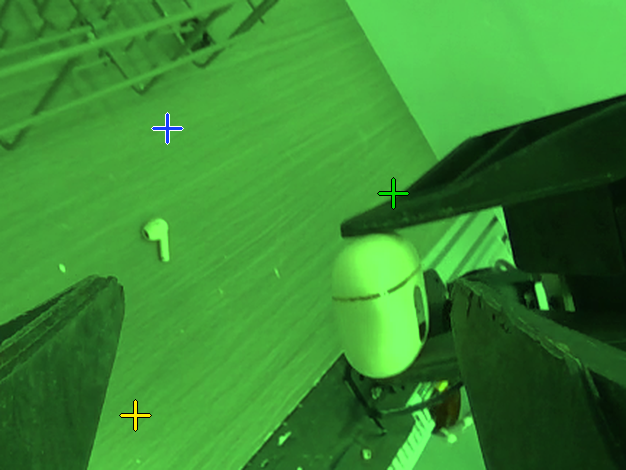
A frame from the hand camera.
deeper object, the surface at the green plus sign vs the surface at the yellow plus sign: the surface at the green plus sign
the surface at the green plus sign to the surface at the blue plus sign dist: 294 mm
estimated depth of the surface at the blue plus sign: 464 mm
